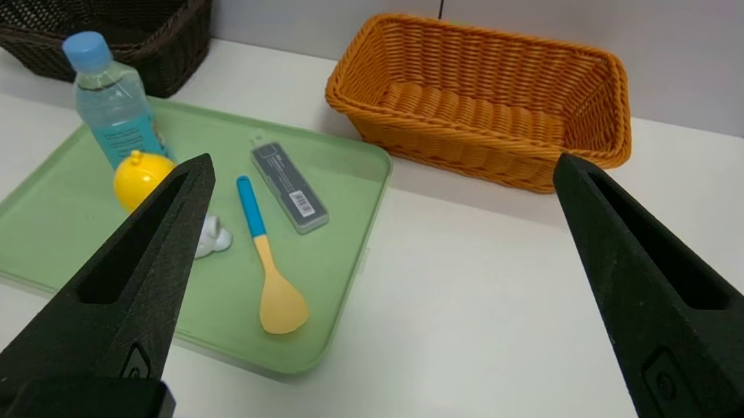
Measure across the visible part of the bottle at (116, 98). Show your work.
Real size ≈ 5.8 cm
Endpoints: (79, 113), (143, 88)
Size in pixels = √((143 − 79)² + (113 − 88)²) = 69 px
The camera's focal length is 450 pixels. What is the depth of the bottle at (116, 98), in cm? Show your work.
Depth = focal length × real size ÷ size in pixels = 450 × 5.8 ÷ 69 = 37.8 cm
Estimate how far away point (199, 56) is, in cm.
62.8
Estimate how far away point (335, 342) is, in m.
0.377
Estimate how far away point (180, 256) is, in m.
0.095
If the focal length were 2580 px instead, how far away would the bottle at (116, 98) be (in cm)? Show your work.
Depth = focal length × real size ÷ size in pixels = 2580 × 5.8 ÷ 69 = 216.9 cm
